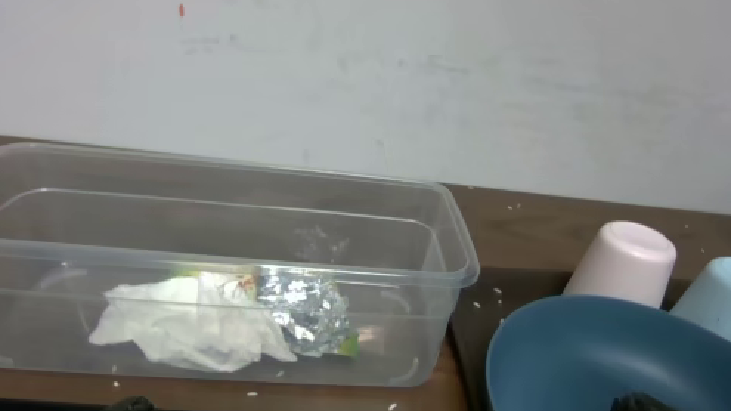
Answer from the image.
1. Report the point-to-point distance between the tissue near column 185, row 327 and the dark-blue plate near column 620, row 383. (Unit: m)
0.291 m.
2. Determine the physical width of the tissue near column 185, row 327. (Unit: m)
0.095 m.
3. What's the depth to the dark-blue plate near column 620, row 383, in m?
0.336 m.
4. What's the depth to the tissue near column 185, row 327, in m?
0.272 m.
